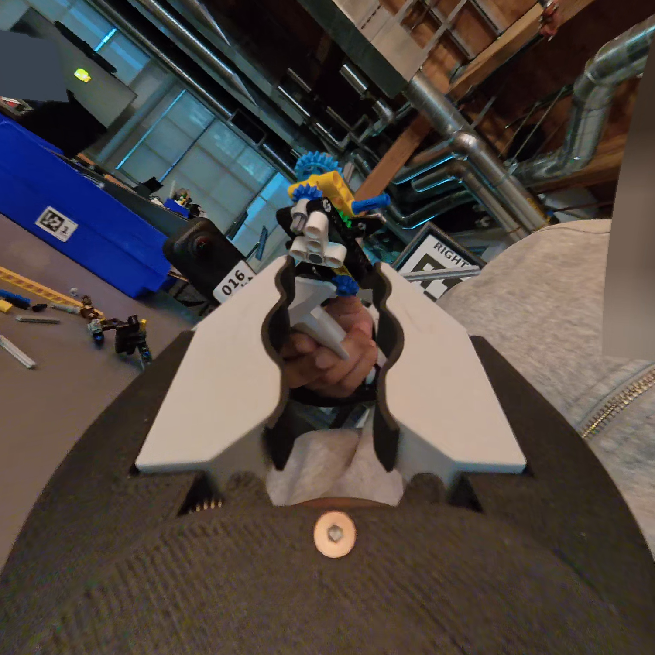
I'd like the distance from the camera to point (610, 13). Reply in plain English.
It's roughly 6.1 feet from the lens.

In the actual world, point (307, 129) is how far from point (279, 76)? Reply in plain English.
2.5 feet

Point (9, 368) to point (410, 324), how far? Reply in plain English.
That's roughly 0.9 feet.

dist point (579, 61) to point (610, 13)? Reply in plain English.
About 1.1 feet.

